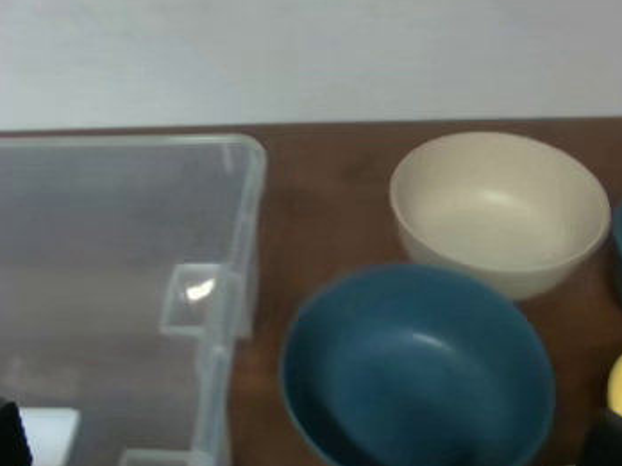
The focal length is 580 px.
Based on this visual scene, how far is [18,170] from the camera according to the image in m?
0.44

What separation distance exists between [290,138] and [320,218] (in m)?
0.13

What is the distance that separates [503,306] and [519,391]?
0.06 meters

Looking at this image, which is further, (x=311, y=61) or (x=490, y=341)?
(x=311, y=61)

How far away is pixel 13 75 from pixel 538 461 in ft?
2.01

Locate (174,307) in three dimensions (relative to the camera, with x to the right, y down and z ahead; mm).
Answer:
(-112, 61, 471)

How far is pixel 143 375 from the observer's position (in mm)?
432

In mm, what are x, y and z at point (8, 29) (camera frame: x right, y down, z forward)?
(-305, -205, 572)

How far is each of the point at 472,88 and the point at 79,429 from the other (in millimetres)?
483

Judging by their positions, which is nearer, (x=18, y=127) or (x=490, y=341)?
(x=490, y=341)

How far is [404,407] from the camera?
41.0 centimetres

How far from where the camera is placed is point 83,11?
552 millimetres

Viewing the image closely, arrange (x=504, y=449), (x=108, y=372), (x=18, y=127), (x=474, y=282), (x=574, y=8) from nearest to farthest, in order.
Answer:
(x=504, y=449) < (x=474, y=282) < (x=108, y=372) < (x=574, y=8) < (x=18, y=127)

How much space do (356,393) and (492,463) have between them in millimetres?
102

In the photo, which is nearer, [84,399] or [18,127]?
[84,399]

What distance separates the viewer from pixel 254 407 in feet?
1.36

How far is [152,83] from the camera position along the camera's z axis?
1.988ft

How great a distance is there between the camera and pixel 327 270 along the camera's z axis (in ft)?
1.66

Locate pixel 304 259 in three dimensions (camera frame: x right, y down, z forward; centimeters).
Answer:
(-0.6, 2.4, 51.5)

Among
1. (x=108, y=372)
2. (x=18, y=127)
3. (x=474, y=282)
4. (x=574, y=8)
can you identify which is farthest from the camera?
(x=18, y=127)

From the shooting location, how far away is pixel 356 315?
42.8 centimetres

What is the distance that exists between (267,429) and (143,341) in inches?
4.90

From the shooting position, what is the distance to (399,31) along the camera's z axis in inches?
21.75
